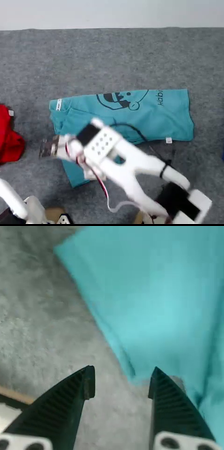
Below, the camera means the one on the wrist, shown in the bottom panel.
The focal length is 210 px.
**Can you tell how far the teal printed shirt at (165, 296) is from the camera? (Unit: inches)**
5.8 in

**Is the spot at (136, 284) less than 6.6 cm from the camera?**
no

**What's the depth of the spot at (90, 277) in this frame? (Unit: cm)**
14.4 cm

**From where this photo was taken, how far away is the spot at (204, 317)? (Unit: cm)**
15.4 cm

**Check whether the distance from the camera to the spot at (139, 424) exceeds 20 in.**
no

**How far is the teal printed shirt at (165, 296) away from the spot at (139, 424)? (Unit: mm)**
137 mm

